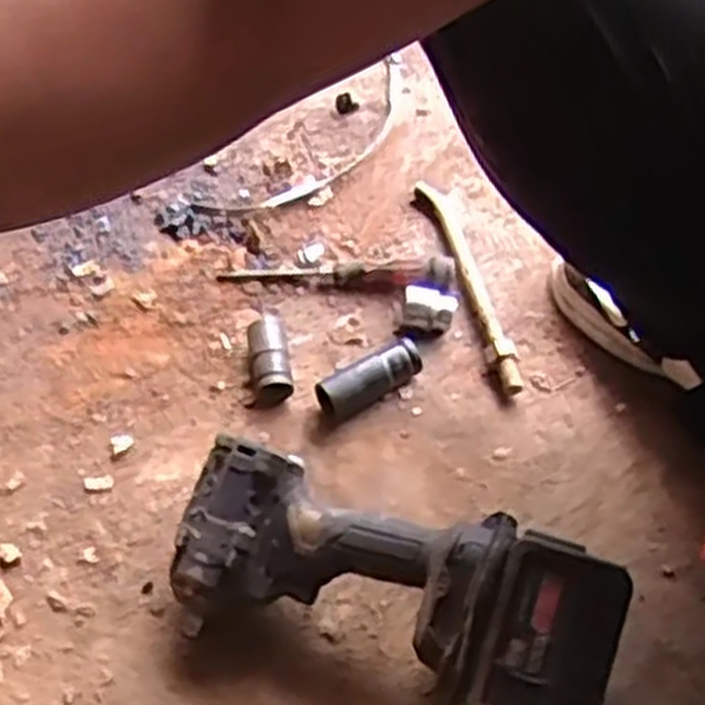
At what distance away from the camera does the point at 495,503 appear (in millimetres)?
691

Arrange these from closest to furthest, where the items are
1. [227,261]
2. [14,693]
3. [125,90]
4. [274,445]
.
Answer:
[125,90]
[14,693]
[274,445]
[227,261]

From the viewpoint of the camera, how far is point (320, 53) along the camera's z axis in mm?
339

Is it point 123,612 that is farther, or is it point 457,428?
point 457,428

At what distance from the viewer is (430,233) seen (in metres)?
0.83

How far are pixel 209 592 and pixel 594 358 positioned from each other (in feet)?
1.12

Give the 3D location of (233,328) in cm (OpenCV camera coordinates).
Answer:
(-9.4, -1.8, 77.6)

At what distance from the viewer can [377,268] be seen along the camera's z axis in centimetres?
78.6

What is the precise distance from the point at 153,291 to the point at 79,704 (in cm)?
32.2

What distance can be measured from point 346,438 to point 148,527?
0.15 meters

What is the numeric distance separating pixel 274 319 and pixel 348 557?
0.23 m

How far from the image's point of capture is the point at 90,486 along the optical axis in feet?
2.28

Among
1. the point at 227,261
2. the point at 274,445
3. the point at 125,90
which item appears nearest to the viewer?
the point at 125,90

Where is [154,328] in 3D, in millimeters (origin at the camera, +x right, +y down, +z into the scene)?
(-155, -18, 772)

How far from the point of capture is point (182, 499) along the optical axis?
69.4cm

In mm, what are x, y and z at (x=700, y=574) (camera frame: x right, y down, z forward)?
(230, 147, 656)

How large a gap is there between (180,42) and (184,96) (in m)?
0.02

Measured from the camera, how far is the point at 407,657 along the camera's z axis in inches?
24.76

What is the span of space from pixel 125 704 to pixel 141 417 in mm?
209

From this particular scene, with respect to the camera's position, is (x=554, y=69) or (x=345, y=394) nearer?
(x=554, y=69)

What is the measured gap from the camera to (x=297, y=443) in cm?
71.5

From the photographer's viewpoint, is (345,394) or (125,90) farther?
(345,394)

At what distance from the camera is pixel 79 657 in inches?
24.50
